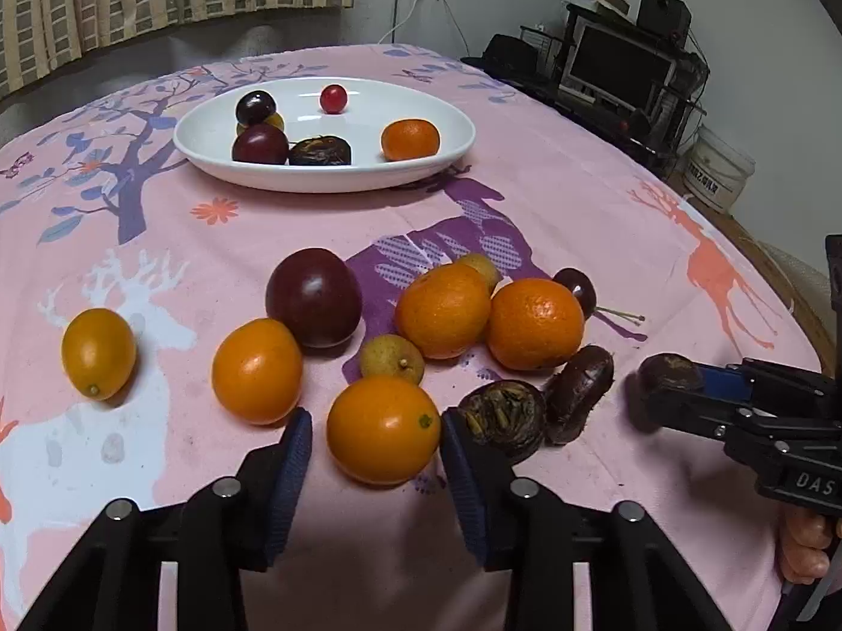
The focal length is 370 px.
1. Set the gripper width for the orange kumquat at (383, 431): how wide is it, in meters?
Probably around 0.036 meters.
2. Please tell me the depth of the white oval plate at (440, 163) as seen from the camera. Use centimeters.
About 22.3 centimeters.
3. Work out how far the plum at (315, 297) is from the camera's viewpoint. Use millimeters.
The camera is 140 millimeters from the plum at (315, 297).
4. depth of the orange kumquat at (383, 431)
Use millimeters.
Approximately 105 millimeters.
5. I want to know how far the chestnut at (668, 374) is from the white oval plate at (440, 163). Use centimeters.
It's about 18.4 centimeters.
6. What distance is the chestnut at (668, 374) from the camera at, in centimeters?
Looks like 12.8 centimeters.
